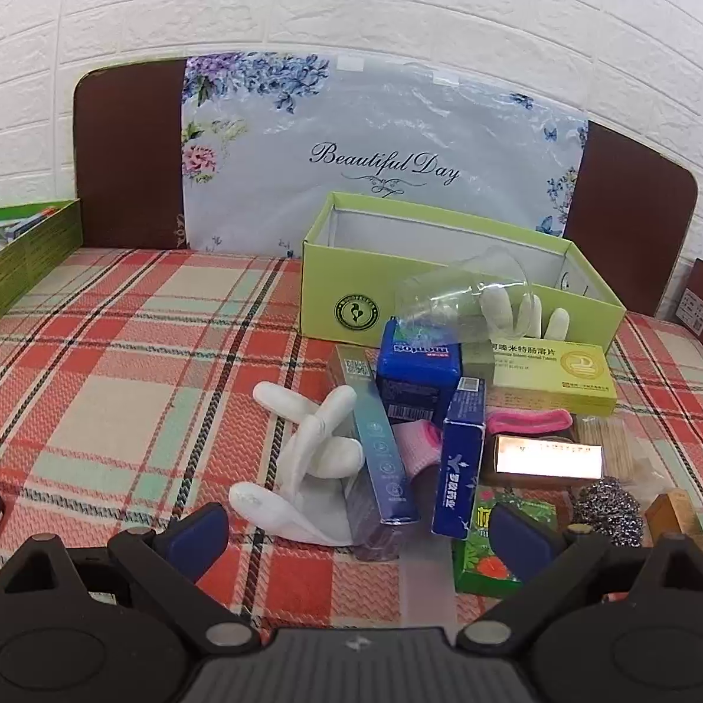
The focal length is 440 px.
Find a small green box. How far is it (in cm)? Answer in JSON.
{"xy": [480, 571], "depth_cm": 20.1}
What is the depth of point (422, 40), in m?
0.368
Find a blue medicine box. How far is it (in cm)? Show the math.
Position in the image: (463, 427)
Opposite edges: (441, 456), (480, 460)
Size in pixels = √((480 − 441)² + (460 − 456)²) = 39 px
Physical size ≈ 1.7 cm
Depth = focal length × physical size / size in pixels = 440 × 1.7 / 39 = 19.2 cm
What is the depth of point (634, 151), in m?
0.412
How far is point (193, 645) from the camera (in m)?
0.057
